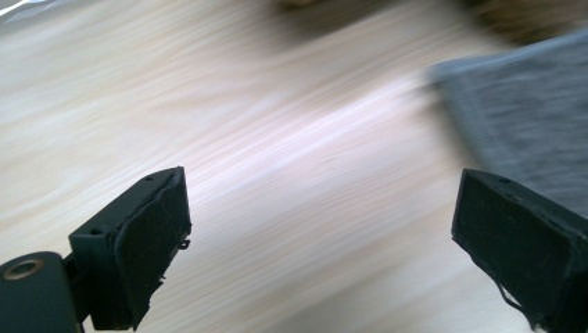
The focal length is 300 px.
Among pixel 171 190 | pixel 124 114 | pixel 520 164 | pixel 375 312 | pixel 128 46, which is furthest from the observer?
pixel 128 46

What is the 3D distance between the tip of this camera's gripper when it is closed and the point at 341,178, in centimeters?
4.1

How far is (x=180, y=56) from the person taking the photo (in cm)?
19.6

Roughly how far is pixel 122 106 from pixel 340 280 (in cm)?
15.9

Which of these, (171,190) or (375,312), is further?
(375,312)

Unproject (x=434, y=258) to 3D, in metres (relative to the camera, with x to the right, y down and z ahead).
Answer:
(0.062, 0.041, 0.133)

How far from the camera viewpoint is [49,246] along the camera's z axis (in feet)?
0.48

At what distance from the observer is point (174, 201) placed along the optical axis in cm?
8.4

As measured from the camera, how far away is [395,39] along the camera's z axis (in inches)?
7.54

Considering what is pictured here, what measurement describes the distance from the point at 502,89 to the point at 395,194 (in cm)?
9.2

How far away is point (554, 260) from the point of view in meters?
0.06

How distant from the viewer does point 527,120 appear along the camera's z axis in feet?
0.52

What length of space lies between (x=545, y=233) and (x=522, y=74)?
0.493 feet

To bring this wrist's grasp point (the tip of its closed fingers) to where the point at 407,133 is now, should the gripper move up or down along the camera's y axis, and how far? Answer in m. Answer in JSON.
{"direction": "up", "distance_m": 0.025}

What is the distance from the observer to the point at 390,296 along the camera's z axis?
0.13 metres

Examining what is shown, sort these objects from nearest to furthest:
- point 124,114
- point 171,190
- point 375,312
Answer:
point 171,190, point 375,312, point 124,114

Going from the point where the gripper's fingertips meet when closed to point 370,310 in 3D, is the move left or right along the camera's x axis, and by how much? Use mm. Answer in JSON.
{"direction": "right", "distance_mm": 23}

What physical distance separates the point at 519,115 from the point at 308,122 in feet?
0.37

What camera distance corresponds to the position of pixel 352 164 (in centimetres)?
15.5

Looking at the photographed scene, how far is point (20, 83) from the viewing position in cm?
19.4

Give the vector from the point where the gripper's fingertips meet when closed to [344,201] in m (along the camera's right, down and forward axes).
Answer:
(0.015, 0.010, 0.033)

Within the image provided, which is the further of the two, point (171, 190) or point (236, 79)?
point (236, 79)

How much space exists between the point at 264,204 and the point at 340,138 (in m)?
0.05

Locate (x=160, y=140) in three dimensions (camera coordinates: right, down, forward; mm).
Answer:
(-75, -15, 168)

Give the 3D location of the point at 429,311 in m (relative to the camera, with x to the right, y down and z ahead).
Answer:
(0.056, 0.060, 0.124)
